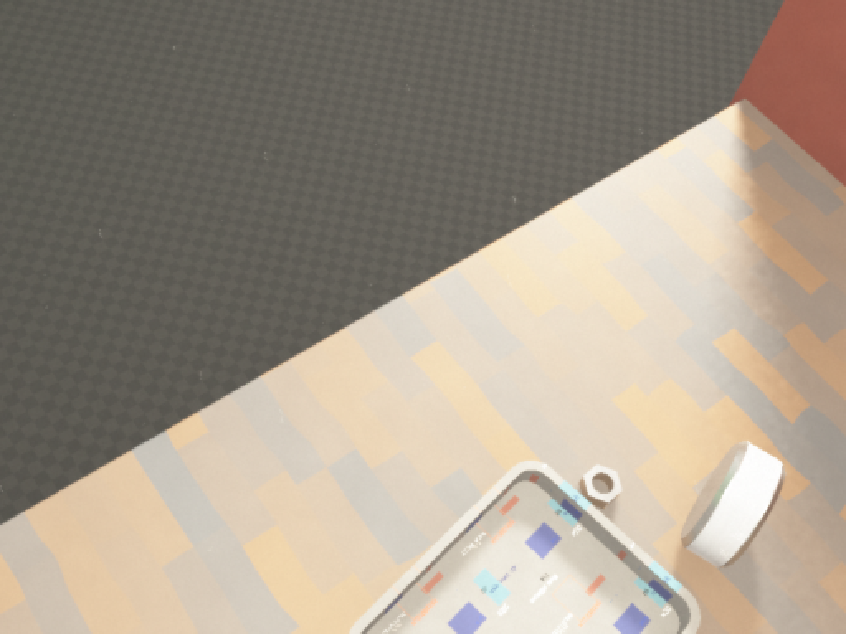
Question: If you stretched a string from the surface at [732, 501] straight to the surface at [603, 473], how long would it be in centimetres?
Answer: 10 cm.

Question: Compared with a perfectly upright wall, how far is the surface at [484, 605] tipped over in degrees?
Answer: 90 degrees.

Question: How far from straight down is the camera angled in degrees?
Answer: 32 degrees.

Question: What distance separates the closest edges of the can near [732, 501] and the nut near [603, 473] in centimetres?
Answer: 5 cm.

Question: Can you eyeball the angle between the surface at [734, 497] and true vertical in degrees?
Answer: 66 degrees.

